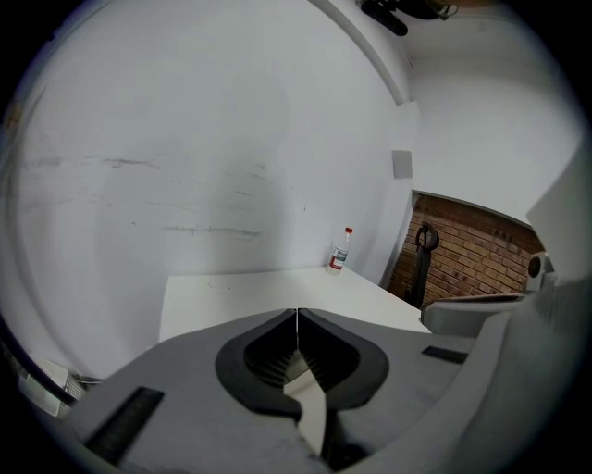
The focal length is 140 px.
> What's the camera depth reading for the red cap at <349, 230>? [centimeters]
59.7
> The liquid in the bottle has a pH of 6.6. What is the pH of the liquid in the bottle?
A pH of 6.6.
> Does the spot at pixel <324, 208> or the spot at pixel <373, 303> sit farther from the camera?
spot at pixel <324, 208>
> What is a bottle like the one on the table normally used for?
It is normally used for holding and pouring liquid.
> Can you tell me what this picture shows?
A wide-angle view over a gripper's dark jaws shows a white table with a clear, red-capped bottle on it, next to a scuffed white wall, with a brick wall off to the right.
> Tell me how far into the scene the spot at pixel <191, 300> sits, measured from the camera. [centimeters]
26.1
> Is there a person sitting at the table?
No, nobody is sitting at the table.
